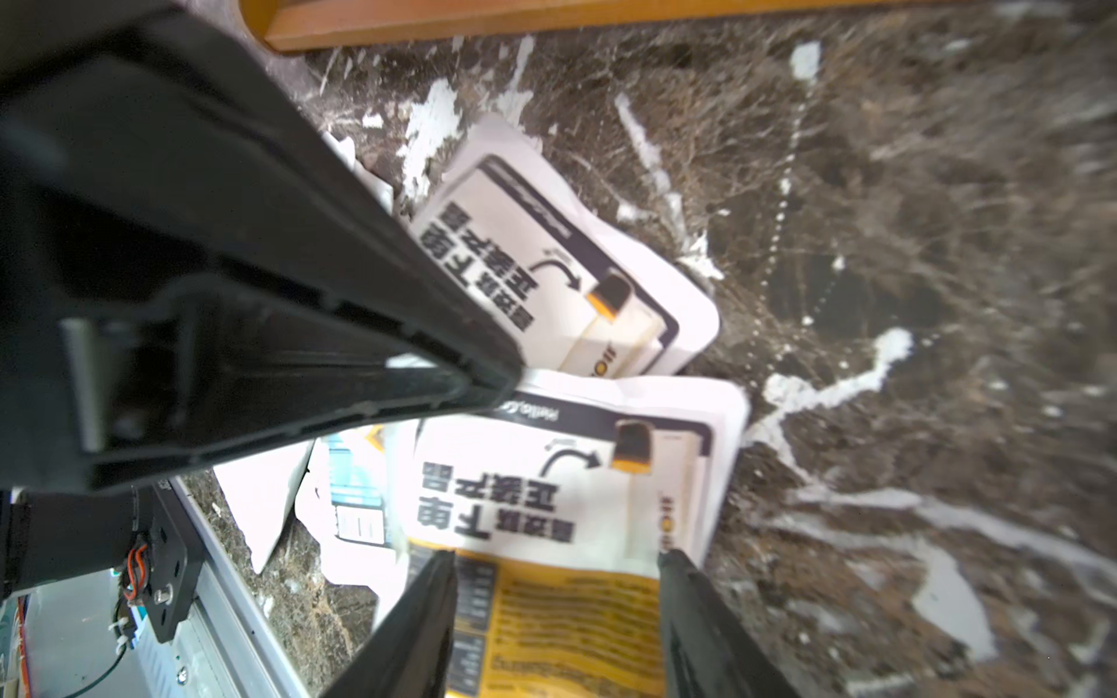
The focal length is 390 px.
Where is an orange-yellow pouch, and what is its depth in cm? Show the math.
Location: (561, 484)
Opposite edges: (406, 534), (712, 534)
Span in pixels = 712 - 406 = 306 px
Physical span ≈ 8.5 cm
Distance = focal length × physical span / span in pixels = 390 × 8.5 / 306 = 10.8 cm
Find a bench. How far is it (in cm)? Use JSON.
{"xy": [907, 211], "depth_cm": 9.8}
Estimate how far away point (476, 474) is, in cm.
10.8
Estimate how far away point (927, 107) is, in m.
0.10
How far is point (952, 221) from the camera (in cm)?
9.4
